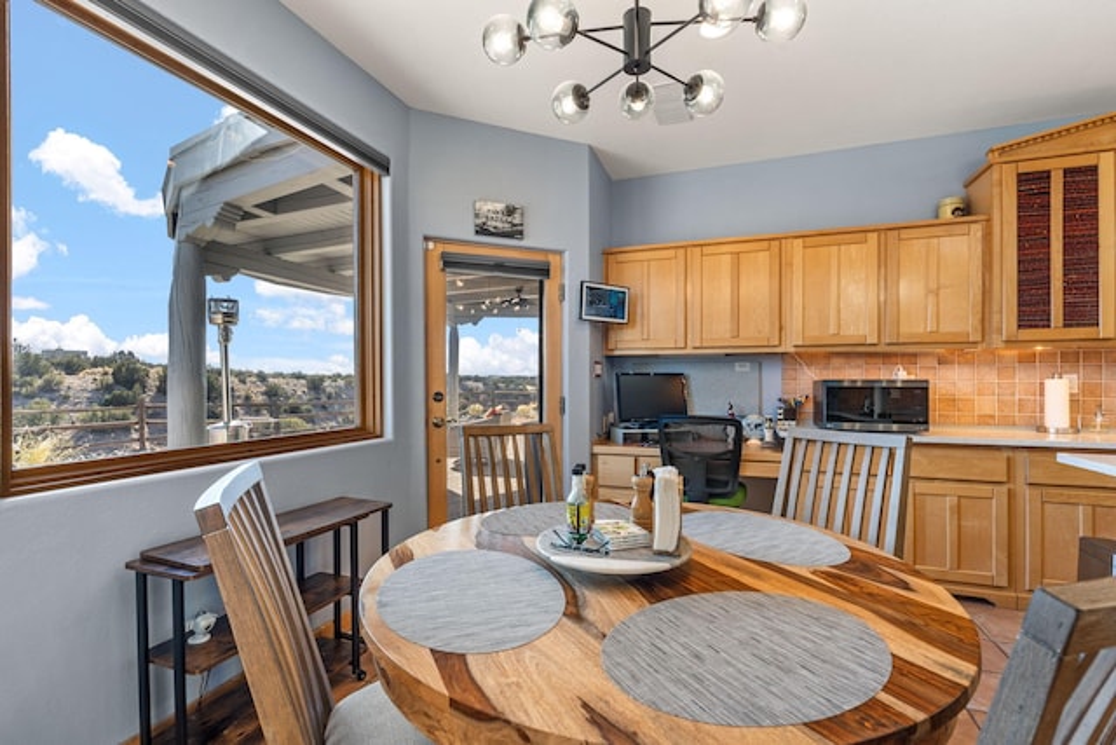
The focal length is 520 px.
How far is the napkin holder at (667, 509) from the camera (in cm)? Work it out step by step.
Edges: (668, 466), (666, 553)
Physical size ≈ 20.1 cm
Size in pixels = √((668 − 666)² + (553 − 466)²) = 87 px
Depth = focal length × physical size ÷ size in pixels = 520 × 20.1 ÷ 87 = 120.1 cm
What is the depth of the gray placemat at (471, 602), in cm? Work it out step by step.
Edges: (376, 601), (565, 601)
Physical size ≈ 36.9 cm
Size in pixels = 565 − 376 = 189 px
Depth = focal length × physical size ÷ size in pixels = 520 × 36.9 ÷ 189 = 101.5 cm
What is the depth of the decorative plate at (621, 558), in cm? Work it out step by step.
Edges: (530, 545), (691, 555)
Physical size ≈ 35.6 cm
Size in pixels = √((691 − 530)² + (555 − 545)²) = 161 px
Depth = focal length × physical size ÷ size in pixels = 520 × 35.6 ÷ 161 = 115.0 cm
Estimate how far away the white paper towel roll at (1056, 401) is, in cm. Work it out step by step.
Edges: (1056, 376), (1057, 431)
Physical size ≈ 30.8 cm
Size in pixels = √((1057 − 1056)² + (431 − 376)²) = 55 px
Depth = focal length × physical size ÷ size in pixels = 520 × 30.8 ÷ 55 = 291.2 cm
